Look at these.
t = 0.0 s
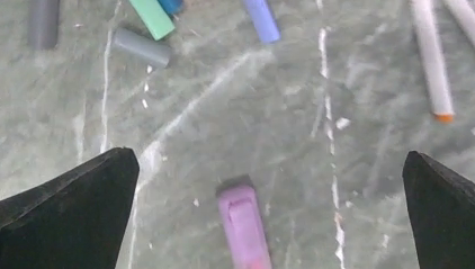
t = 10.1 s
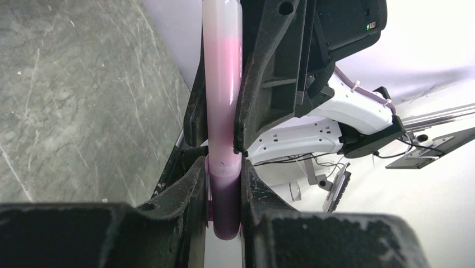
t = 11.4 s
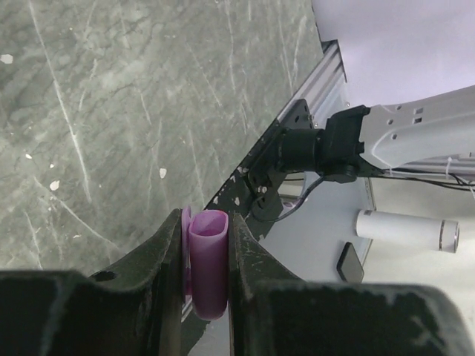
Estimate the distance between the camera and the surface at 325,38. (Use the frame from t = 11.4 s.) 64.7 centimeters
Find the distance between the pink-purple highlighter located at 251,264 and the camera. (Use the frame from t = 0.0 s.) 31.3 centimeters
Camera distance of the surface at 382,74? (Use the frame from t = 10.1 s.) 74.3 centimeters
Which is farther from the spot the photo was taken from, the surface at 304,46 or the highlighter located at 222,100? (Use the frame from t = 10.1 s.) the surface at 304,46
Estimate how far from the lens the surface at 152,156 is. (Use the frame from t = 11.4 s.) 31.4 centimeters
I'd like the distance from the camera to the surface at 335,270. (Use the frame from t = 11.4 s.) 72.0 centimeters
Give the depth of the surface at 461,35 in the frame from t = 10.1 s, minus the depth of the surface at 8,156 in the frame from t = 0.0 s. 39.5 centimeters
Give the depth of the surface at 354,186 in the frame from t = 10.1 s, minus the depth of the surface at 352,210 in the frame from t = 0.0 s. 79.7 centimeters
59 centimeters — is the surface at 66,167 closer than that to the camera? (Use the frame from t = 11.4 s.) yes
